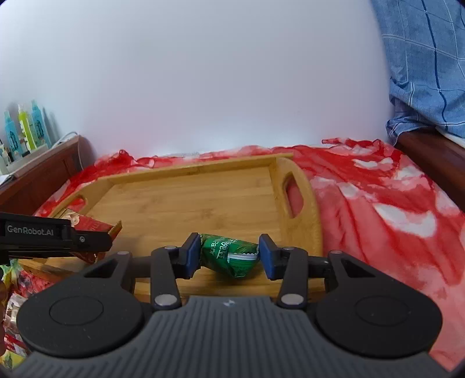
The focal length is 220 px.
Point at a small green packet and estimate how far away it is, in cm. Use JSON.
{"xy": [233, 257], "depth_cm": 12.7}
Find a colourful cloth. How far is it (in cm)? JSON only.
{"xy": [383, 213], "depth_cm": 20.5}
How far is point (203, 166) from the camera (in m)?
0.361
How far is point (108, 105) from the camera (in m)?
0.564
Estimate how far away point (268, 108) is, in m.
0.510
